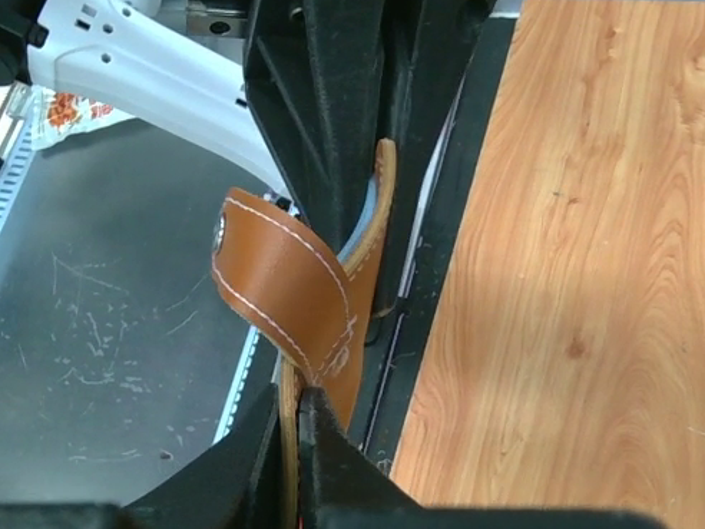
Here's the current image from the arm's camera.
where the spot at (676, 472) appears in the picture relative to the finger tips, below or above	below
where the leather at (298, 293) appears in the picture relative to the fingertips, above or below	above
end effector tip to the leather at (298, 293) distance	3.6 cm
